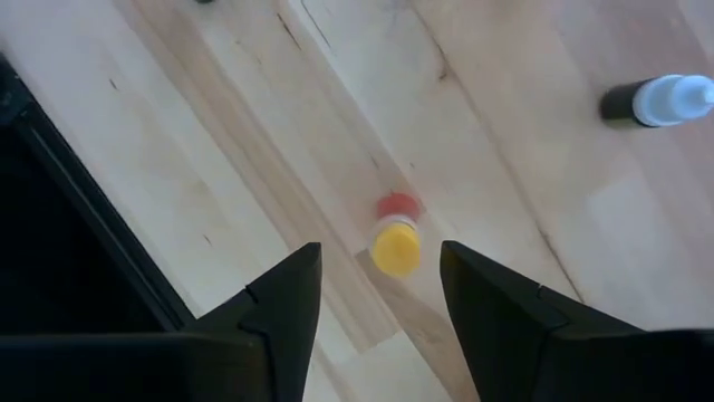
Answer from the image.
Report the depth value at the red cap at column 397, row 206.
17.8 cm.
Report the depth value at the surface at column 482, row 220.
17.4 cm.
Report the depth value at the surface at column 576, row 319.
6.3 cm.
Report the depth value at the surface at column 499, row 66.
16.1 cm.
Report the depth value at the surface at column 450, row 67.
16.4 cm.
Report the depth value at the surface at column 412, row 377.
19.3 cm.
